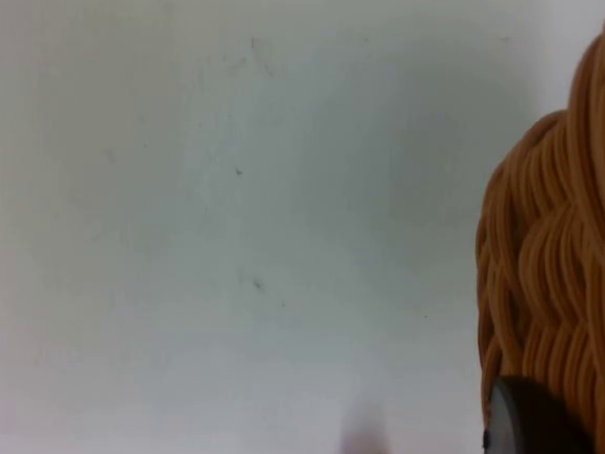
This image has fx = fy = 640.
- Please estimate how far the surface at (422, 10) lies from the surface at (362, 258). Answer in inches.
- 6.7 inches.
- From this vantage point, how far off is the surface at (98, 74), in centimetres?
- 31.4 centimetres.
